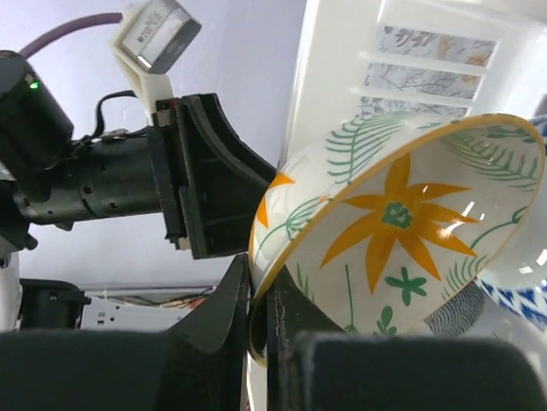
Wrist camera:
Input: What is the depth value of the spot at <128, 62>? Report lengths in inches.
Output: 8.9
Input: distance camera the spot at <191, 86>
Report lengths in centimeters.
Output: 66.1
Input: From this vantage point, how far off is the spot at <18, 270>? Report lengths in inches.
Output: 14.2
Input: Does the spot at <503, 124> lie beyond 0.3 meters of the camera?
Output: no
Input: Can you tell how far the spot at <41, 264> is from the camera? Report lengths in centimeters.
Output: 85.3
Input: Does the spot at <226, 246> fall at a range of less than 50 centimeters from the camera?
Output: yes
